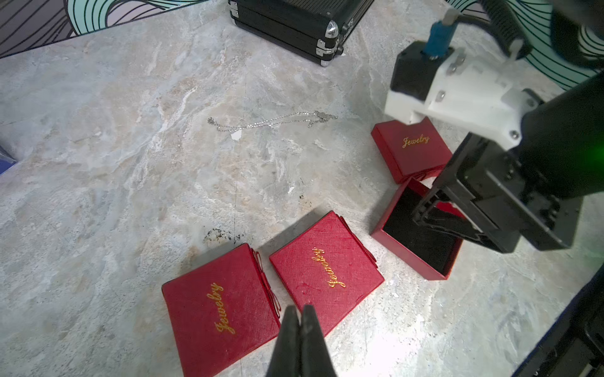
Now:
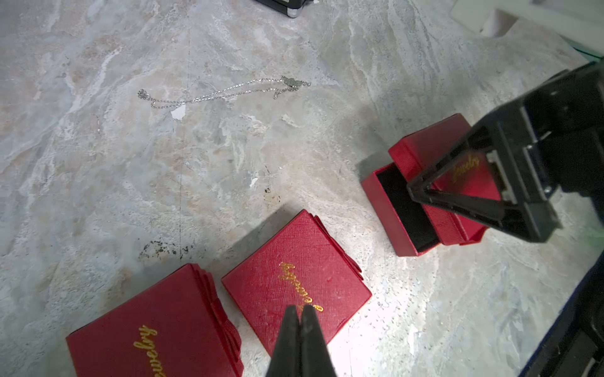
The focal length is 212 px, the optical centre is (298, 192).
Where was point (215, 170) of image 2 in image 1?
[262, 179]
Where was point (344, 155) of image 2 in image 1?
[364, 173]
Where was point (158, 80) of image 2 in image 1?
[222, 111]
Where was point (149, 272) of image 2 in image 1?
[210, 251]
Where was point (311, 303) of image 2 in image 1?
[336, 280]
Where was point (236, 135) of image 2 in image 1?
[279, 153]
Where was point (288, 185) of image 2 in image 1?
[318, 194]
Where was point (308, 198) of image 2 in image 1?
[334, 205]
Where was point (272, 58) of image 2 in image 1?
[308, 97]
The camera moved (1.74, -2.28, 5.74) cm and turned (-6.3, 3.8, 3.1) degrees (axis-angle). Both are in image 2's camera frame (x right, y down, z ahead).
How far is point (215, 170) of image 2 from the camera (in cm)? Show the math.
Match in image 1: (262, 179)
Lens distortion: small
With the camera's turn undone = (262, 179) rotated by (6.3, -3.8, -3.1) degrees = (245, 157)
Parallax in x = 245 - 215 = 30 px
Pixels from centre = 245 - 298 = -53 px
Depth = (focal length * move right - pixels from centre * move ahead) / parallax = (212 * 1.74 - (-53) * 5.74) / 30 = (368.88 - (-304.22)) / 30 = 673.1 / 30 = 22.4 cm
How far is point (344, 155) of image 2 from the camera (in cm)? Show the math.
Match in image 1: (364, 173)
Lens distortion: small
With the camera's turn undone = (364, 173) rotated by (6.3, -3.8, -3.1) degrees = (348, 147)
Parallax in y = 147 - 155 = -8 px, too small to triangulate
Estimated depth ~ 24.1 cm
